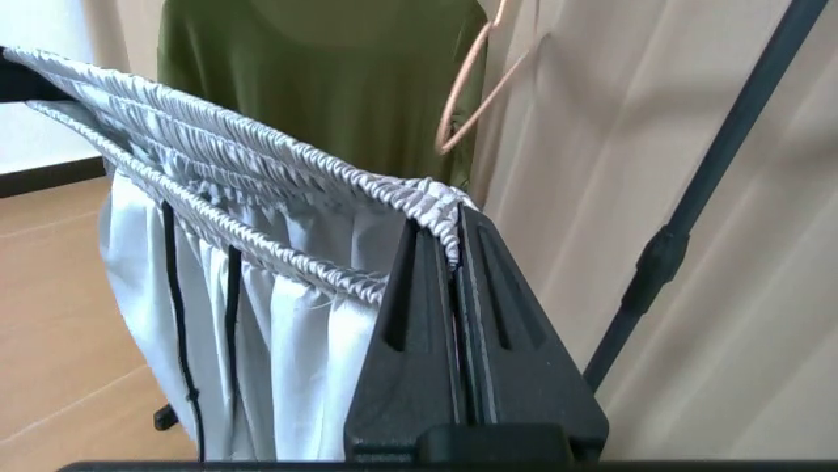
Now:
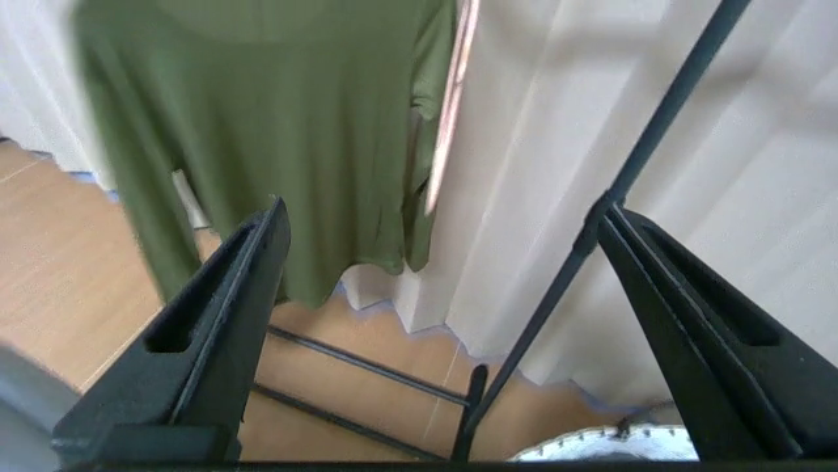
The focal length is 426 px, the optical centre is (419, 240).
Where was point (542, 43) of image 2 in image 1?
[618, 109]
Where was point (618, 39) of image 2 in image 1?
[707, 103]
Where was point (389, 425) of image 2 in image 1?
out of view
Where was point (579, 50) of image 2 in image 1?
[658, 111]
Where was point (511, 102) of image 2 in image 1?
[579, 169]
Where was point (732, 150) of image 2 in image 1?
out of view
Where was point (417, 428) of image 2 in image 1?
out of view
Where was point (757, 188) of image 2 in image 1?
out of view
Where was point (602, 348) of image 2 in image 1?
out of view
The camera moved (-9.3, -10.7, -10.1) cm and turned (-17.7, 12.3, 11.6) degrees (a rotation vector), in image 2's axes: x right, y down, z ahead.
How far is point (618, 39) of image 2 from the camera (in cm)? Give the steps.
Same point in image 1: (707, 103)
Lens distortion: small
Without the rotation = (707, 103) rotated by (17.7, -12.3, -11.6) degrees = (579, -90)
Parallax in y = -90 - 39 = -129 px
Pixels from centre = -90 - 240 = -330 px
Depth = (focal length * move down - pixels from centre * move ahead) / parallax = (426 * (-10.7) - (-330) * (-10.1)) / (-129) = (-4558.2 - 3333) / (-129) = -7891.2 / (-129) = 61.2 cm
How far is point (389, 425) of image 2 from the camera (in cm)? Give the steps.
Same point in image 1: out of view, so can't triangulate
Estimated depth ≈ 105.8 cm
